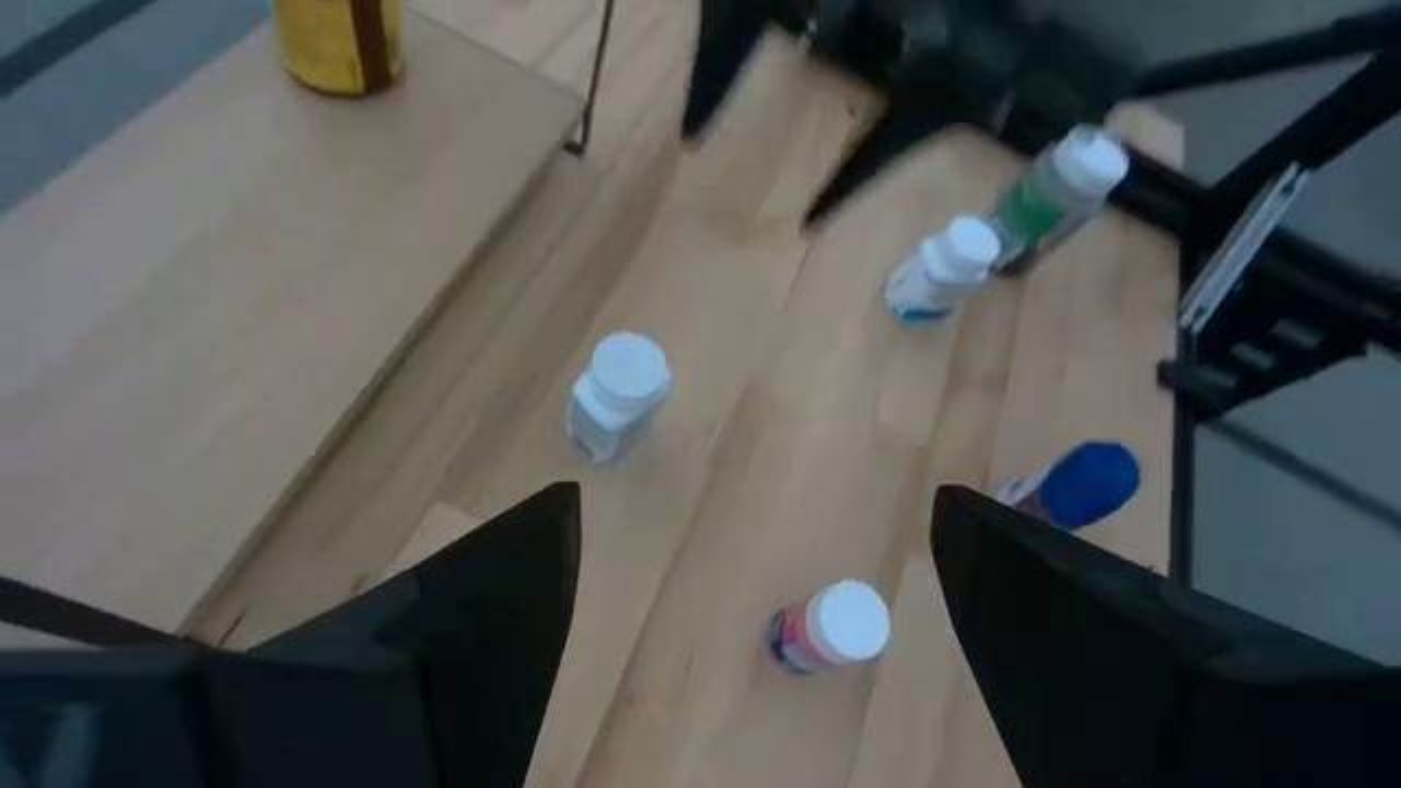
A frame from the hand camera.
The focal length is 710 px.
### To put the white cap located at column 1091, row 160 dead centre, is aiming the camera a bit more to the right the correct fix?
yes

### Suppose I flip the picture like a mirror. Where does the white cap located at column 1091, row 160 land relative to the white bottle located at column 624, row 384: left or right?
left

